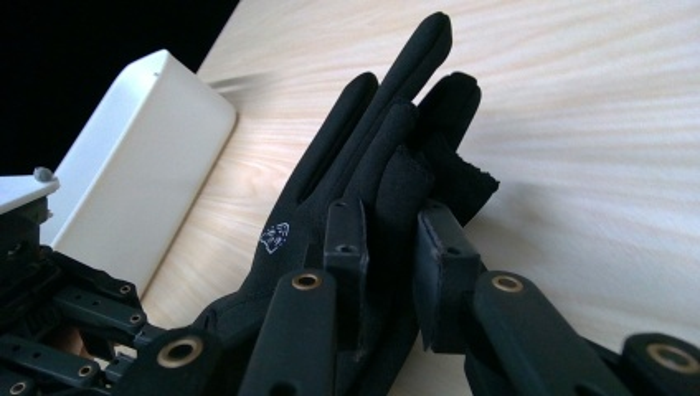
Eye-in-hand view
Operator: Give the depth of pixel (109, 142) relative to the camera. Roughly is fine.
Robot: 47 centimeters.
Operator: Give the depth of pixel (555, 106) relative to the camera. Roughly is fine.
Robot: 18 centimeters.
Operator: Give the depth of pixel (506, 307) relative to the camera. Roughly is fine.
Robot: 6 centimeters.
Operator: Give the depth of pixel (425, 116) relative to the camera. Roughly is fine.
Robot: 12 centimeters.
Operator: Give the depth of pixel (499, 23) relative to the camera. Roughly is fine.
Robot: 23 centimeters.
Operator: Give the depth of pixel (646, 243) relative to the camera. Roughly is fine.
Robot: 14 centimeters.
